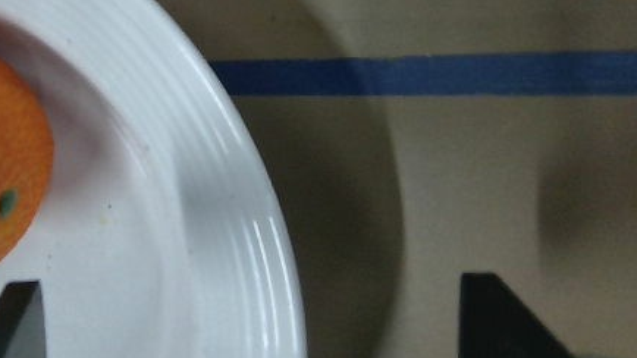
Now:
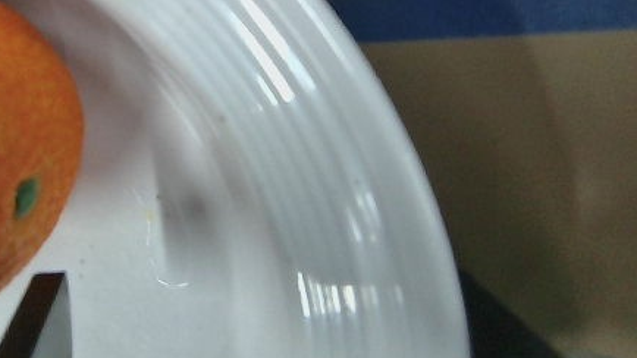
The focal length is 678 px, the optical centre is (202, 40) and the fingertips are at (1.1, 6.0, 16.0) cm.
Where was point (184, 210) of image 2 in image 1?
[128, 218]
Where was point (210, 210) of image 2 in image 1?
[146, 218]
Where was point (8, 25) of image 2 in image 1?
out of view
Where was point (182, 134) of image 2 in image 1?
[128, 159]
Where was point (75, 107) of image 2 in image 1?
[46, 137]
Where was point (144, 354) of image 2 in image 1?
[95, 331]
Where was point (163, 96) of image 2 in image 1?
[115, 131]
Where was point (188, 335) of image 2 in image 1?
[129, 317]
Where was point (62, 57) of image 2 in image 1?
[39, 99]
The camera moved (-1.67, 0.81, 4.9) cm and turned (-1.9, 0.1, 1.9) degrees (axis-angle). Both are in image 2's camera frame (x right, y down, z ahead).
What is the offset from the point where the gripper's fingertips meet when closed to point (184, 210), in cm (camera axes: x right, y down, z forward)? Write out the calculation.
Match in image 1: (128, 218)
Lens distortion: small
Corrected for the turn = (128, 218) rotated by (1.9, -0.1, -1.9) degrees = (133, 197)
Shift in x = 133 - 184 = -51 px
Pixels from centre = 133 - 202 = -69 px
Depth = (focal length * move right - pixels from centre * move ahead) / shift = (678 * (-1.67) - (-69) * 4.9) / (-51) = (-1132.26 - (-338.1)) / (-51) = -794.16 / (-51) = 15.6 cm
Right of the camera = (x - centre x) * depth / focal length = (184 - 202) * 15.6 / 678 = -0.4 cm
Down from the camera = (y - centre y) * depth / focal length = (210 - 40) * 15.6 / 678 = 3.9 cm
Offset = (right, down, depth) - fingertips = (-0.4, 3.9, 15.6) - (1.1, 6.0, 16.0) = (-1.5, -2.1, -0.4) cm
Between the fingers? no
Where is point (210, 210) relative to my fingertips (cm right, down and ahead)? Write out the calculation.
Match in image 1: (146, 218)
Lens distortion: small
Corrected for the turn = (146, 218) rotated by (1.9, -0.1, -1.9) degrees = (151, 196)
Shift in x = 151 - 210 = -59 px
Pixels from centre = 151 - 202 = -51 px
Depth = (focal length * move right - pixels from centre * move ahead) / shift = (678 * (-1.67) - (-51) * 4.9) / (-59) = (-1132.26 - (-249.9)) / (-59) = -882.36 / (-59) = 15.0 cm
Right of the camera = (x - centre x) * depth / focal length = (210 - 202) * 15.0 / 678 = 0.2 cm
Down from the camera = (y - centre y) * depth / focal length = (210 - 40) * 15.0 / 678 = 3.8 cm
Offset = (right, down, depth) - fingertips = (0.2, 3.8, 15.0) - (1.1, 6.0, 16.0) = (-0.9, -2.2, -1.0) cm
Between the fingers? no
